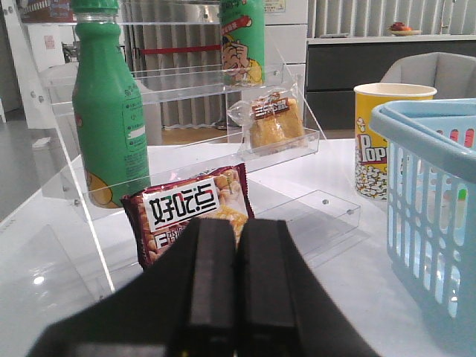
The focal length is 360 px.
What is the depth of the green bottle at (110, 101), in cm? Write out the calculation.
Physical size ≈ 6.4 cm
Opposite edges: (73, 107), (141, 97)
Size in pixels = √((141 − 73)² + (107 − 97)²) = 69 px
Distance from the camera = focal length × physical size ÷ size in pixels = 360 × 6.4 ÷ 69 = 33.4 cm
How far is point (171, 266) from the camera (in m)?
0.086
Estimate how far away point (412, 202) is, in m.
0.359
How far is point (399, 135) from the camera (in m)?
0.329
